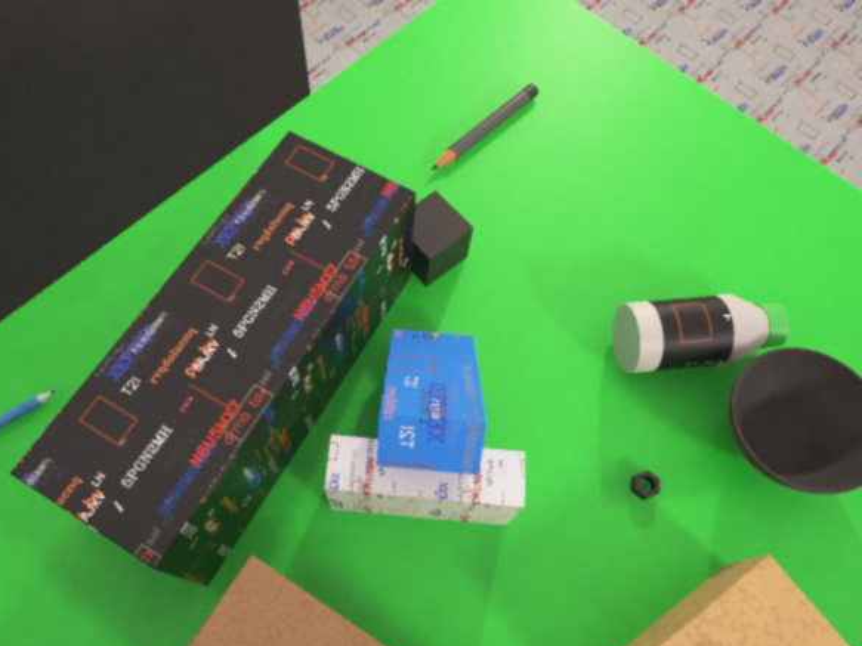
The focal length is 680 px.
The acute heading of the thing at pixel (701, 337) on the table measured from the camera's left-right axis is 7 degrees.
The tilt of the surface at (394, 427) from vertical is 44 degrees.
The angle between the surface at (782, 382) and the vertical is 35 degrees.
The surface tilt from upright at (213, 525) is 0 degrees.
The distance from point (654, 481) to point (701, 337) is 97 millimetres.
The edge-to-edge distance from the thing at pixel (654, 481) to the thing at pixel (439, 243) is 192 millimetres.
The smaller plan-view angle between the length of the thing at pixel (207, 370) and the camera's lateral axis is 61 degrees.
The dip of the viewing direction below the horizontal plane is 64 degrees.
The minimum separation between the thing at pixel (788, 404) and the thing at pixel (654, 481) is 50 millimetres.
